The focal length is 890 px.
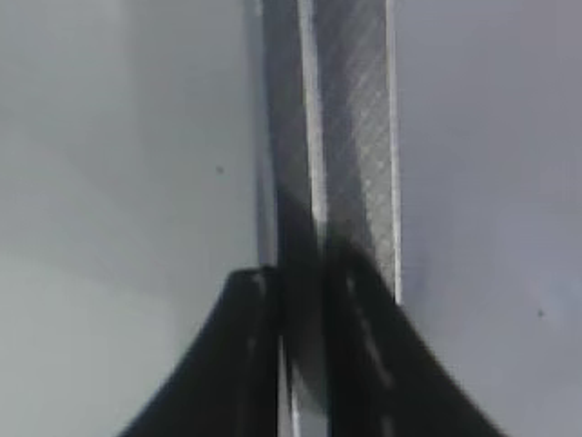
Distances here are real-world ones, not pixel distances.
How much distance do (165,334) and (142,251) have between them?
0.017m

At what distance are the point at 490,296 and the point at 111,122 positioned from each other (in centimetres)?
7.5

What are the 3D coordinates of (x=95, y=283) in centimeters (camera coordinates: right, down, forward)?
(-3.2, 1.0, 14.7)

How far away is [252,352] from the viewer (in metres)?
0.096

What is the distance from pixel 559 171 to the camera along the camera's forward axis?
0.153m

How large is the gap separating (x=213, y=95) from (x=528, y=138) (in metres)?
0.053

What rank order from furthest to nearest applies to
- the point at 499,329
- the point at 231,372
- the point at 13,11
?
1. the point at 499,329
2. the point at 13,11
3. the point at 231,372

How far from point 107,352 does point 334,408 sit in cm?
6.0

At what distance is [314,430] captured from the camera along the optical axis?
0.149 meters

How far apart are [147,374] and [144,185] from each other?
0.037 meters

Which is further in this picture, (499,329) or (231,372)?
(499,329)

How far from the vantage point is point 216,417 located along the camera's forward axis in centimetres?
8.4

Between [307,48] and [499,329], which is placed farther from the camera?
[499,329]

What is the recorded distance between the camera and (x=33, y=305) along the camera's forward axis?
14.8cm

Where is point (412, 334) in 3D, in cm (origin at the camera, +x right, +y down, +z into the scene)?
(1.3, 1.3, 10.0)

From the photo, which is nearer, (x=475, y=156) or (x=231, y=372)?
(x=231, y=372)

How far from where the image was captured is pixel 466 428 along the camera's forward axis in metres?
0.083

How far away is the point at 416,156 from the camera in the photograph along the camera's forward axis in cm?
14.8

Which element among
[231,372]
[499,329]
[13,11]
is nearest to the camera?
[231,372]

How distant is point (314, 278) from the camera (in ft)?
0.446

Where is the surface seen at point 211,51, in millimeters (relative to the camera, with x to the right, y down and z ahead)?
(-12, -26, 135)

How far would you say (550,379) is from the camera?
174 mm
